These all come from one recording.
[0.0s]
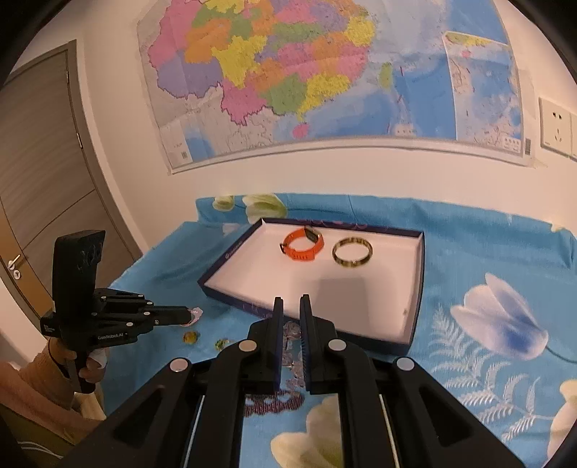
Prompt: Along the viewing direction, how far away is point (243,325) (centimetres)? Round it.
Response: Approx. 27 cm.

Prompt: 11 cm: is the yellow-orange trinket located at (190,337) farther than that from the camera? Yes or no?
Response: Yes.

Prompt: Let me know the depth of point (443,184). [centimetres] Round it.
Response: Approx. 30 cm.

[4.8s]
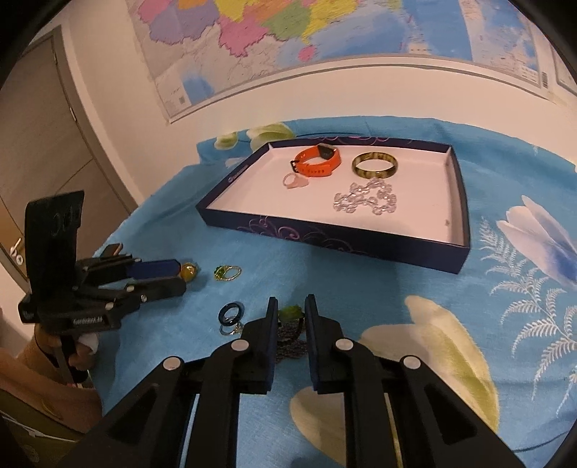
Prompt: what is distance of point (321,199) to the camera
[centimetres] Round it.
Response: Approx. 25 cm.

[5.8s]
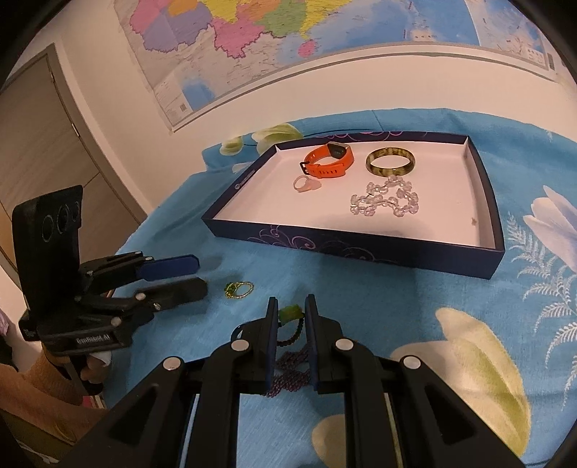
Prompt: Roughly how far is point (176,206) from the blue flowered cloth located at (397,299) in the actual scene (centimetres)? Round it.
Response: Approx. 43 cm.

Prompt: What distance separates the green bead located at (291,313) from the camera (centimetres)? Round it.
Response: Approx. 13 cm.

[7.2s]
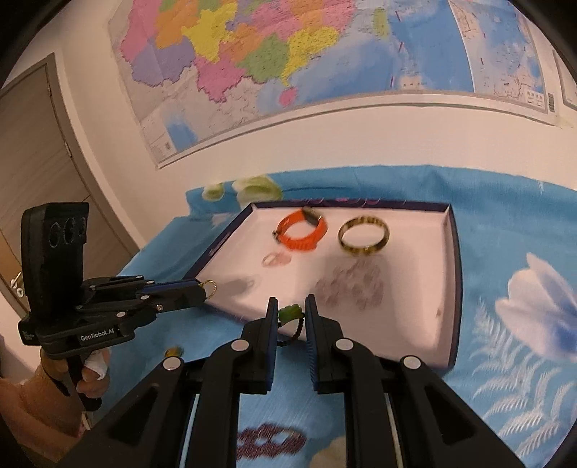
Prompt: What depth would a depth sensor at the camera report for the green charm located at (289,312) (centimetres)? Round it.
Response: Approx. 13 cm.

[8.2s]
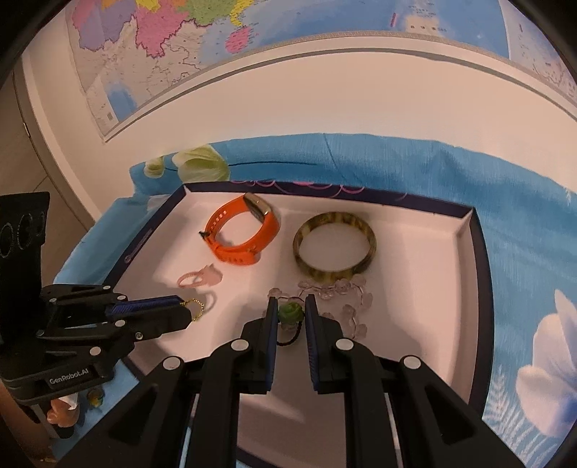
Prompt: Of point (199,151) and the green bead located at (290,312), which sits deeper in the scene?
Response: Point (199,151).

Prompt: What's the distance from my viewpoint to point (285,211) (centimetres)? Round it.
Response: Approx. 20 cm.

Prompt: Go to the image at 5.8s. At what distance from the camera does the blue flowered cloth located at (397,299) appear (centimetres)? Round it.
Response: Approx. 13 cm.

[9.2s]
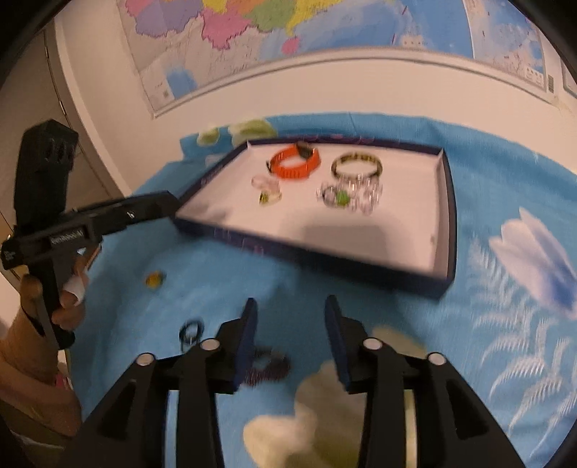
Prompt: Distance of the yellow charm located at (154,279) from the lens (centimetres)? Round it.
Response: Approx. 20 cm.

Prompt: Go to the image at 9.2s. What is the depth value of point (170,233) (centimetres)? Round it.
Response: Approx. 26 cm.

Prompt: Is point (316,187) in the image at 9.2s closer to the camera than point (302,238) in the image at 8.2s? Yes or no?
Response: No.

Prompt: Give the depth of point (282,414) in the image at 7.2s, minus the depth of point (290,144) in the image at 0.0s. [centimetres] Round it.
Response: -26 cm.

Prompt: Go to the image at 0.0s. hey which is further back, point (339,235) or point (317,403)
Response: Point (339,235).

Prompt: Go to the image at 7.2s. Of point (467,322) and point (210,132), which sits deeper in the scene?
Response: Point (210,132).

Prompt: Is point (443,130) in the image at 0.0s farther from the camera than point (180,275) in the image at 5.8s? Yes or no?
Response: Yes.

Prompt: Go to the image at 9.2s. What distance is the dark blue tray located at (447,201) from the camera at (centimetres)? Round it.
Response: Approx. 16 cm.

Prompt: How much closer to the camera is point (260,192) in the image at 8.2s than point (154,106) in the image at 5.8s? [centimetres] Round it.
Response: 30 cm.

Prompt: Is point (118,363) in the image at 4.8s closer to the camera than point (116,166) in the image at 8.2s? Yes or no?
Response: Yes.

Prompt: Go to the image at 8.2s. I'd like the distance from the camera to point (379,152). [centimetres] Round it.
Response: Approx. 19 cm.

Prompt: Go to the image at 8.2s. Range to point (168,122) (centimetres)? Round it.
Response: Approx. 28 cm.

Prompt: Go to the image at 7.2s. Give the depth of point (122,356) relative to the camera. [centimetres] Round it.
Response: Approx. 22 cm.

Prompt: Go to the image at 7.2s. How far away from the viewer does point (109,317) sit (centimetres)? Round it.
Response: Approx. 10 cm.

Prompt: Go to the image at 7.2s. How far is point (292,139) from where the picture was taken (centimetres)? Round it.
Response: Approx. 34 cm.

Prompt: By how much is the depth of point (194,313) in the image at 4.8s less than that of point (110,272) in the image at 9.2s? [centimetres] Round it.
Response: 6 cm.

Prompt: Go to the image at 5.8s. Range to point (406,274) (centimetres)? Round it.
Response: Approx. 14 cm.

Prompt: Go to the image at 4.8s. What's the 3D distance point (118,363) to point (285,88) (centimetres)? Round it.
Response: Approx. 50 cm.

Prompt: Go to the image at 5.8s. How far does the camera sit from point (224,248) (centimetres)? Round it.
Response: Approx. 25 cm.

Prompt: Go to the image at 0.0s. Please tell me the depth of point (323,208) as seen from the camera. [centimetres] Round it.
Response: Approx. 42 cm.

